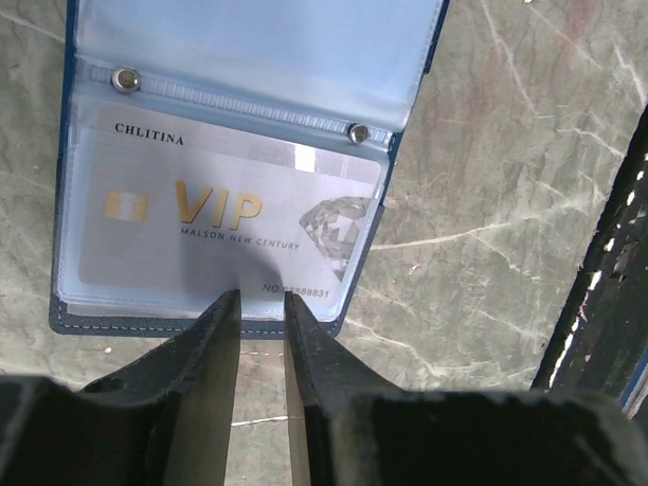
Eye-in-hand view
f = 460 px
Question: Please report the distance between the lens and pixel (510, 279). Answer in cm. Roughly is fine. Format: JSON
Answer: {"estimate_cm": 21}

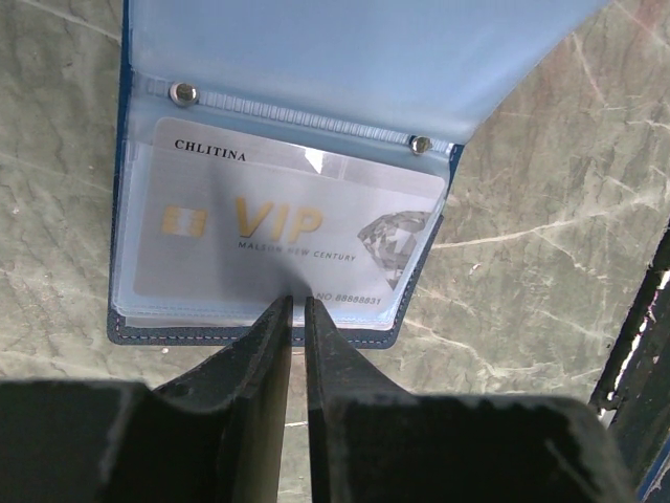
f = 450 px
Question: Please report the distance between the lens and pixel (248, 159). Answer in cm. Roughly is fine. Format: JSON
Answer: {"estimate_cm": 12}

